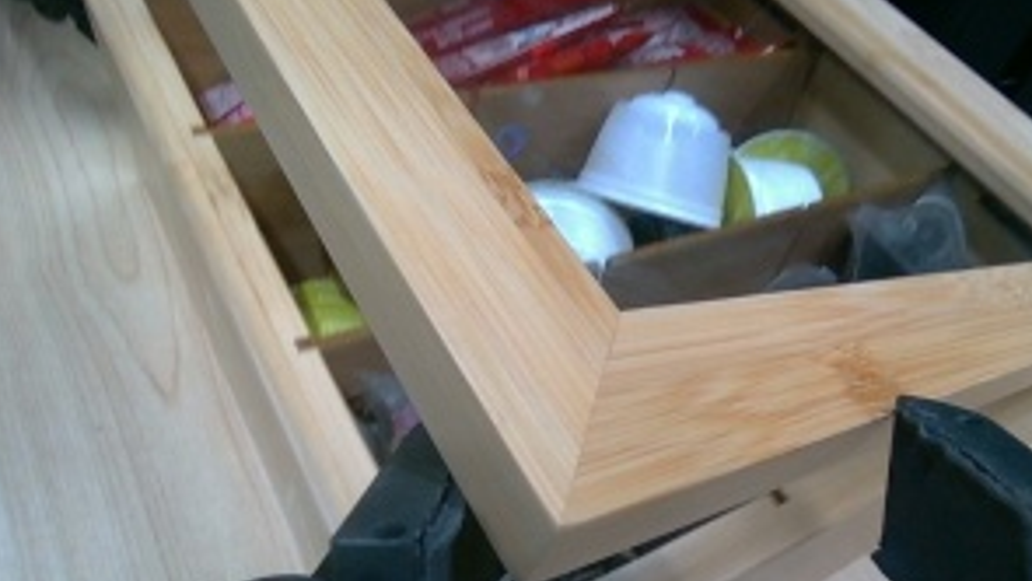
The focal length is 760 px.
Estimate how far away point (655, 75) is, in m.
0.238
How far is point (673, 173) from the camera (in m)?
0.220
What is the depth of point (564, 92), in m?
0.225
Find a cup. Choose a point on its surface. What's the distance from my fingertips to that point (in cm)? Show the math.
Where the fingertips would meet: at (688, 443), depth ≈ 11.2 cm
Cup: at (662, 145), depth ≈ 22.0 cm
Ahead = object depth − fingertip depth = 22.0 − 11.2 = 10.8 cm
Right of the fingertips ≈ 0.1 cm
Down from the fingertips ≈ -8.0 cm
Total distance = √(ahead² + right² + down²) = √(10.8² + 0.1² + (-8.0)²) = 13.4 cm
